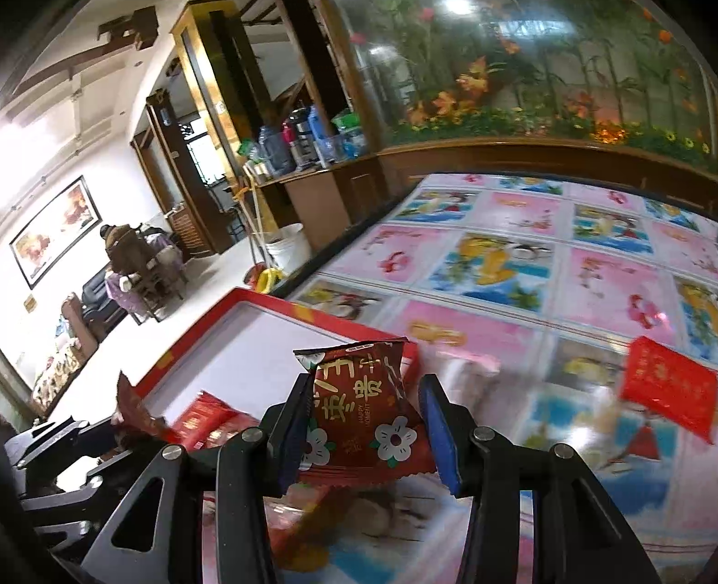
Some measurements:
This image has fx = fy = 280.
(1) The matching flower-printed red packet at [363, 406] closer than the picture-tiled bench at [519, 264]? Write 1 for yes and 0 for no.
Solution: 1
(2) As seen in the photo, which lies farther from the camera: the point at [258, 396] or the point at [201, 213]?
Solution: point at [201, 213]
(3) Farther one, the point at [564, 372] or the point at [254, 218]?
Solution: point at [254, 218]
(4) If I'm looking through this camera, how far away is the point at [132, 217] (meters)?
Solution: 3.227
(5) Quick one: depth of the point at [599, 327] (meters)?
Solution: 0.167
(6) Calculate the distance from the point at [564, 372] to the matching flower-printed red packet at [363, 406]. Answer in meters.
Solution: 0.154
